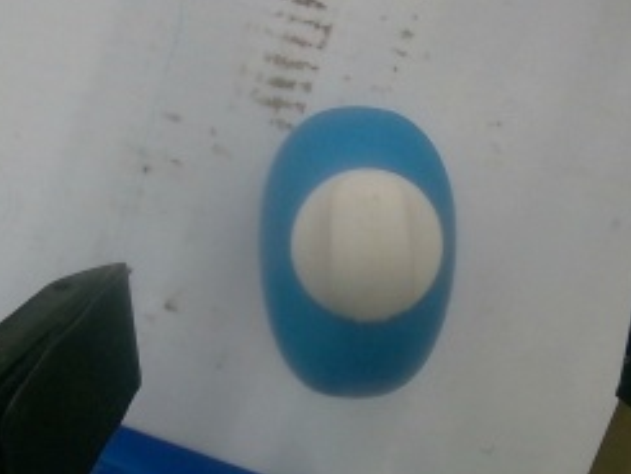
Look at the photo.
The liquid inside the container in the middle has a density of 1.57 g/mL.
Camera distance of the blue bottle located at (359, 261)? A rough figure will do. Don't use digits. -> four inches
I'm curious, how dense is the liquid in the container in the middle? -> 1.57 g/mL
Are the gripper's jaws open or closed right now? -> They're open
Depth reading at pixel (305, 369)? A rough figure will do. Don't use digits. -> six inches
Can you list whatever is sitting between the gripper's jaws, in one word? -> Bottle
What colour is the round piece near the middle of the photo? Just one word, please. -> White
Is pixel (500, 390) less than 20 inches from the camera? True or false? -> true
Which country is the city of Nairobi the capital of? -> Nairobi is the capital of Kenya.
